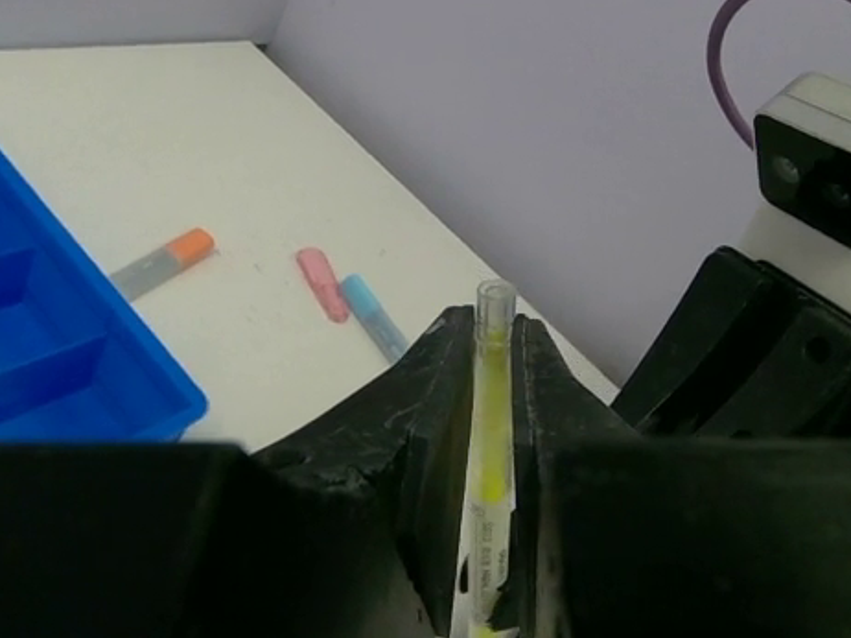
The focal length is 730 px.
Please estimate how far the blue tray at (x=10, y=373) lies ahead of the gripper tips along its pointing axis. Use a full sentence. In the gripper's forward direction, the gap from the tips to the blue tray at (x=10, y=373) measures 12 cm.
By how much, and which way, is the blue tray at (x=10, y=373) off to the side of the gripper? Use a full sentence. The lateral shift required before the jaws line up with the blue tray at (x=10, y=373) is 29 cm left.
